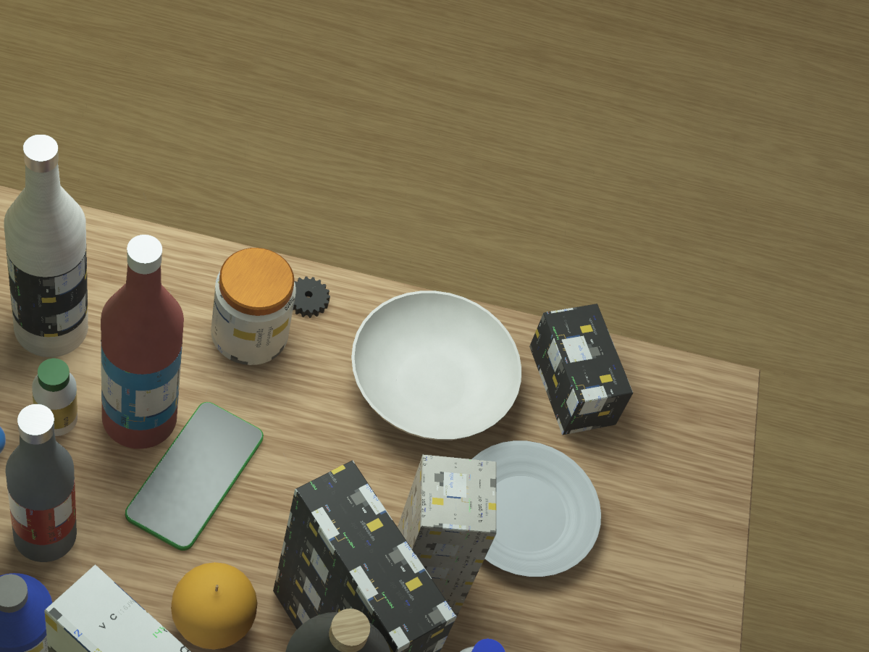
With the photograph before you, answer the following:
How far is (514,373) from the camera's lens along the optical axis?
1701 millimetres

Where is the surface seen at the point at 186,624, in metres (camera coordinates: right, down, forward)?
(-0.228, 0.275, 1.475)

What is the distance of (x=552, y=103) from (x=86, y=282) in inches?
57.10

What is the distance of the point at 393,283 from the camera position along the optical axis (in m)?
1.781

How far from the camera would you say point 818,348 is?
2703 mm

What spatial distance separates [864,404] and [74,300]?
4.981 ft

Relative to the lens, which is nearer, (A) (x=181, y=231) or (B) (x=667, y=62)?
(A) (x=181, y=231)

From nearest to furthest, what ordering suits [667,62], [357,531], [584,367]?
[357,531] → [584,367] → [667,62]

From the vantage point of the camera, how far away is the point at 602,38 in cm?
300.3

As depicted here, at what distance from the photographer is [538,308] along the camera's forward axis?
8.694 ft

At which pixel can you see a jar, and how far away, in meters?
(253, 306), 1.603 meters

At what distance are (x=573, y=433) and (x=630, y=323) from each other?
0.972m

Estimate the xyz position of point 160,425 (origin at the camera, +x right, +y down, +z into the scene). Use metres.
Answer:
(-0.273, 0.099, 1.595)

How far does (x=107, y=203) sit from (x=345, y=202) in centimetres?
39.2

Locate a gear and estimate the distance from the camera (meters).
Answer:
(315, 294), 1.743 meters

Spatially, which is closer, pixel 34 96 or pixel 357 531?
pixel 357 531

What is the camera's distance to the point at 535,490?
5.473ft

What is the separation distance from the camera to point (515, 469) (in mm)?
1674

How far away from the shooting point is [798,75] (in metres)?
3.037
